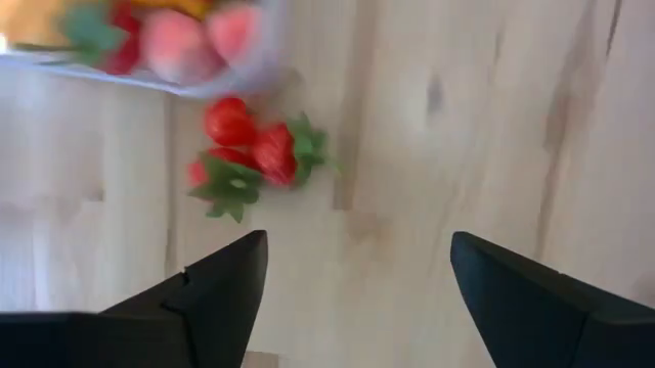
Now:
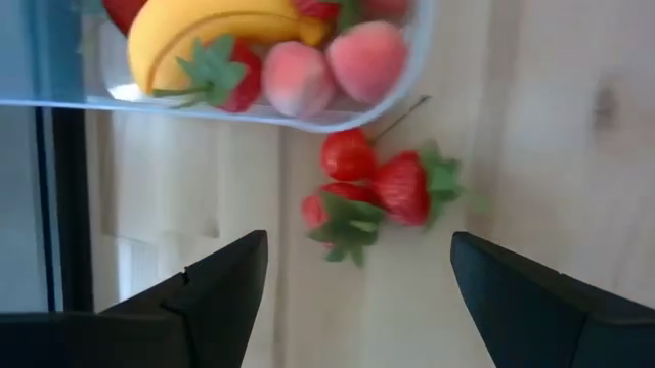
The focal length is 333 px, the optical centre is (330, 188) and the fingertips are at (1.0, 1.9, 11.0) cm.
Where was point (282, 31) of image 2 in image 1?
out of view
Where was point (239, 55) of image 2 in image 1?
[118, 19]
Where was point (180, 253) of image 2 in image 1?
[62, 218]
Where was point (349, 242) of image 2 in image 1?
[230, 201]
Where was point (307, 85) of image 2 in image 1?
[187, 53]
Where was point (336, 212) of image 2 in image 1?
[217, 172]
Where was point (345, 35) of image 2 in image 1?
[220, 11]
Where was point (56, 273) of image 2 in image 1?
out of view
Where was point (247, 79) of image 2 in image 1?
[127, 44]
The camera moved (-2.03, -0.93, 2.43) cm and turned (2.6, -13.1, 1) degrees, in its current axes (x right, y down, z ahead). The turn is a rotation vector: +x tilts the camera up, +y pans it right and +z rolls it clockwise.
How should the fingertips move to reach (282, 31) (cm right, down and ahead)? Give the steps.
Match in image 1: out of view, so can't triangulate
Estimated depth ≈ 14.3 cm
Right of the camera = (x − centre x) × depth ÷ focal length = (282 − 330) × 14.3 ÷ 333 = -2.1 cm
Down from the camera = (y − centre y) × depth ÷ focal length = (31 − 188) × 14.3 ÷ 333 = -6.7 cm
From the fingertips = (right, down, depth) − fingertips = (-2.1, -6.7, 14.3) − (1.0, 1.9, 11.0) = (-3.1, -8.6, 3.3) cm
Between the fingers? no
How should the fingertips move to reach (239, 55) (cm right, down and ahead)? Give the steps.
Match in image 1: (118, 19)
Lens distortion: small, but the point shifts too little to triangulate reliably
Estimated depth ≈ 13.6 cm
Right of the camera = (x − centre x) × depth ÷ focal length = (239 − 330) × 13.6 ÷ 333 = -3.7 cm
Down from the camera = (y − centre y) × depth ÷ focal length = (55 − 188) × 13.6 ÷ 333 = -5.4 cm
From the fingertips = (right, down, depth) − fingertips = (-3.7, -5.4, 13.6) − (1.0, 1.9, 11.0) = (-4.7, -7.3, 2.6) cm
Between the fingers? no
